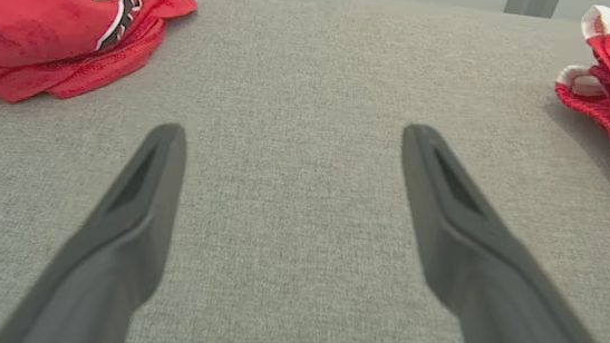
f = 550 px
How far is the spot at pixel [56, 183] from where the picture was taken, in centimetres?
25.5 centimetres
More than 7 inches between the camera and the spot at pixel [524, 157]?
yes
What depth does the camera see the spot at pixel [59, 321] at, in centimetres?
6.6 centimetres
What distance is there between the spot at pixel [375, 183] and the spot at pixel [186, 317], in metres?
0.114 metres
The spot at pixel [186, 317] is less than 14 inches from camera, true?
yes
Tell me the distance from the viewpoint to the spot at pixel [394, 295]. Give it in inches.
9.3 inches
